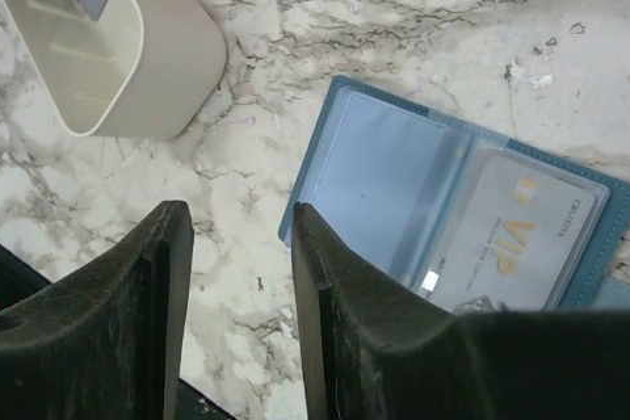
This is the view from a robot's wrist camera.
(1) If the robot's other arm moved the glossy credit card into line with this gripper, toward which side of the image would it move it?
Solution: left
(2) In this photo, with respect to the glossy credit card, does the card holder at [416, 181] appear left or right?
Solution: left
